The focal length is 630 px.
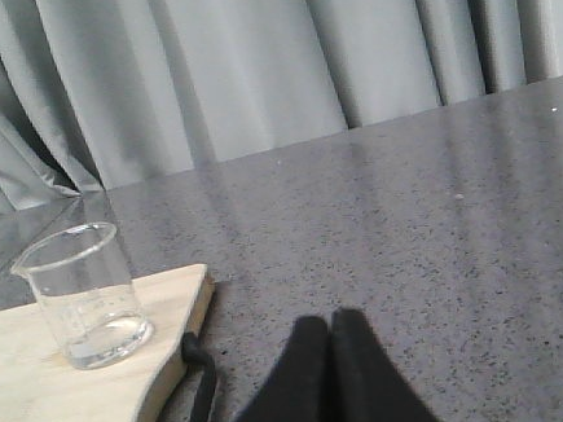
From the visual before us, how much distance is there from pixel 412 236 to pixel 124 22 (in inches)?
18.24

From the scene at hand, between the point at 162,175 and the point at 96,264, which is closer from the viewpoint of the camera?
the point at 96,264

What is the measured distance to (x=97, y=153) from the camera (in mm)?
742

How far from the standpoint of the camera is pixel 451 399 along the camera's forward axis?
0.837ft

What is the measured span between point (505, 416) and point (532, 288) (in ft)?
0.31

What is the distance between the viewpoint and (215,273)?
1.448ft

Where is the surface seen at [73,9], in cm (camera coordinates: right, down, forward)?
(-22.0, -21.4, 69.0)

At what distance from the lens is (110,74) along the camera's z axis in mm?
723

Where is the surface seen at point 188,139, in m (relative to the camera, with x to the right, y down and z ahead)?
(-0.109, -0.085, 0.754)

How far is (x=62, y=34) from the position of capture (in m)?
0.69

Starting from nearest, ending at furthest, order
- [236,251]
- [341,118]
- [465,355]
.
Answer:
[465,355]
[236,251]
[341,118]

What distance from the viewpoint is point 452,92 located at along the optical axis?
703 millimetres

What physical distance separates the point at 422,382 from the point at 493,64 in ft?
1.74

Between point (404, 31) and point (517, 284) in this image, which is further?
point (404, 31)

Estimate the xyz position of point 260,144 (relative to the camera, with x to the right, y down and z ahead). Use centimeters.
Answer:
(-2.4, -7.7, 73.7)

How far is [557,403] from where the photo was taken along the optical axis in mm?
236

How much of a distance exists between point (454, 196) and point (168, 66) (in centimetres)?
41.1

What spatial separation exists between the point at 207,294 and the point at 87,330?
3.50 inches

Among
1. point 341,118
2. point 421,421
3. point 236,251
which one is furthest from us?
point 341,118

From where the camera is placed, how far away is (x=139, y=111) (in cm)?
74.6

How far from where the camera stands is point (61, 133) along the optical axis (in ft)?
2.40

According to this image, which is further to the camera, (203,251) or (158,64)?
(158,64)

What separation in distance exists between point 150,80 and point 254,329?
45.7 centimetres
